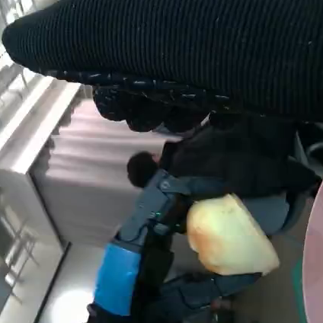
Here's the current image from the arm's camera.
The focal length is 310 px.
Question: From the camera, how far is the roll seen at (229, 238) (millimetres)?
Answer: about 181 mm

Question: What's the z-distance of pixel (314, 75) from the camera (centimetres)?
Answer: about 7.5 cm

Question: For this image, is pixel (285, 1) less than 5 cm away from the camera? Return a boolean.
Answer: false

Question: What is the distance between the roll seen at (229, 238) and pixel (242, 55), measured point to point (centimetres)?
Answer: about 12.6 cm

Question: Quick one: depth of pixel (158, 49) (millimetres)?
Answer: about 83 mm

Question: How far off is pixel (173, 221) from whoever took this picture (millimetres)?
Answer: about 204 mm

